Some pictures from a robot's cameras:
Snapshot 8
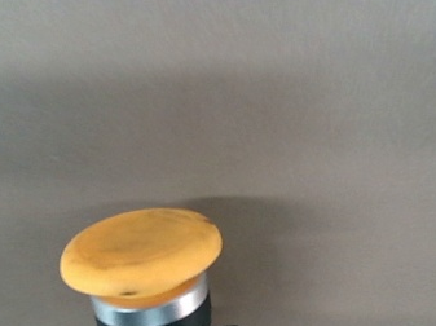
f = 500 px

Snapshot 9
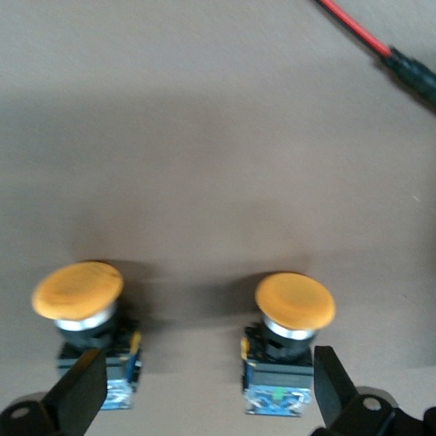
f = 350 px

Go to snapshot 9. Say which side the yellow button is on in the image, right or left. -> right
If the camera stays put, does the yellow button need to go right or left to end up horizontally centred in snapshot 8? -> right
